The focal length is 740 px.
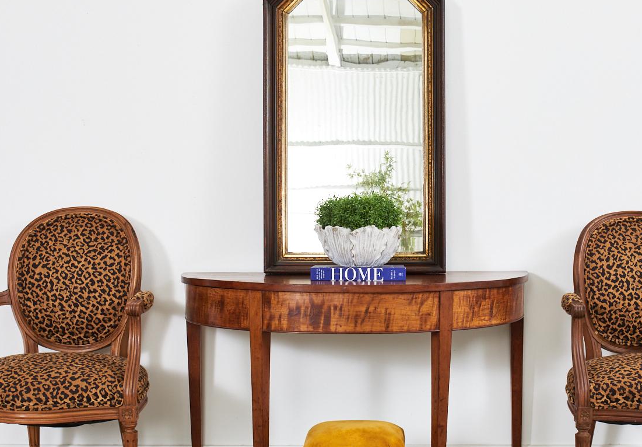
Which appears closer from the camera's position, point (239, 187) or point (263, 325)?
point (263, 325)

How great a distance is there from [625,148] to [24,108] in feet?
8.24

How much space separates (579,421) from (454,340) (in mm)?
749

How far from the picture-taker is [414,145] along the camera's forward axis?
3.01 metres

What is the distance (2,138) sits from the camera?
10.5 ft

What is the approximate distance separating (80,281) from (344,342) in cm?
108

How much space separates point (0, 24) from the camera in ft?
10.5

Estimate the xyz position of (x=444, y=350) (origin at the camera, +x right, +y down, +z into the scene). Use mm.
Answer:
(410, 423, 2428)

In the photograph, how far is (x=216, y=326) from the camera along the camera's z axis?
103 inches

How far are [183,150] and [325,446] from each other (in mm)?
1423

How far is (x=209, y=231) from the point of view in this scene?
10.3 feet

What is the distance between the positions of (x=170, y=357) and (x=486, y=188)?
1508 mm

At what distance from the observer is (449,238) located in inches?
120

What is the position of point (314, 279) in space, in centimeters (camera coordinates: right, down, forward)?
(-2, 19, 256)

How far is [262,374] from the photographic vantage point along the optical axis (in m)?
2.51

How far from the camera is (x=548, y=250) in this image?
9.96ft

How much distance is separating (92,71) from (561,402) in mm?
2409

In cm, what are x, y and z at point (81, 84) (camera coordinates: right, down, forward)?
(-100, -58, 317)

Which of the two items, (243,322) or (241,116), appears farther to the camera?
(241,116)

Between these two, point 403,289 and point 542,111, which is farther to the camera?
point 542,111

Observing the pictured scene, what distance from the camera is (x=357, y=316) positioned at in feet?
7.89
